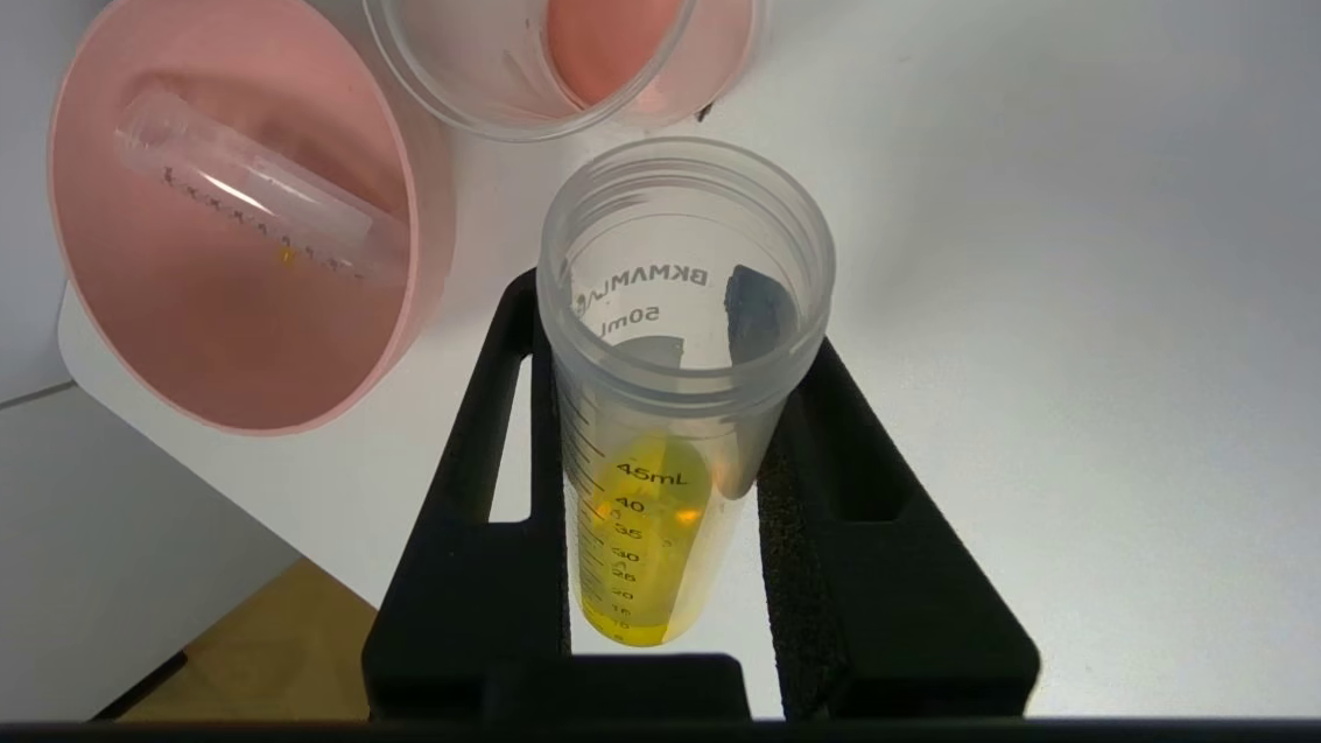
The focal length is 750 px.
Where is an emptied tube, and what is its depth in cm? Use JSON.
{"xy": [257, 201], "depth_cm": 26.9}
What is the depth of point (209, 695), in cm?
164.1
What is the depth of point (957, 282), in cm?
24.6
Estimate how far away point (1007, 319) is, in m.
0.243
